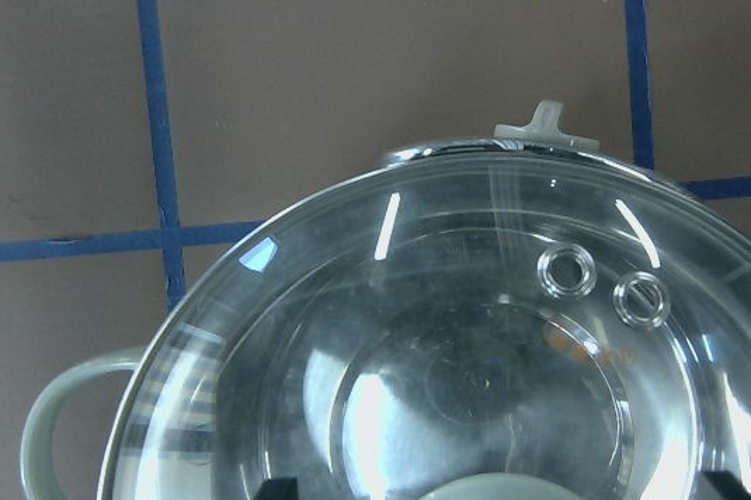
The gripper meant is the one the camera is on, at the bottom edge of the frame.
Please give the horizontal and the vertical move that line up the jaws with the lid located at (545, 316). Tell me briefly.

31 mm right and 18 mm up, roughly.

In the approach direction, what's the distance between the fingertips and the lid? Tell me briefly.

Close to 119 mm.

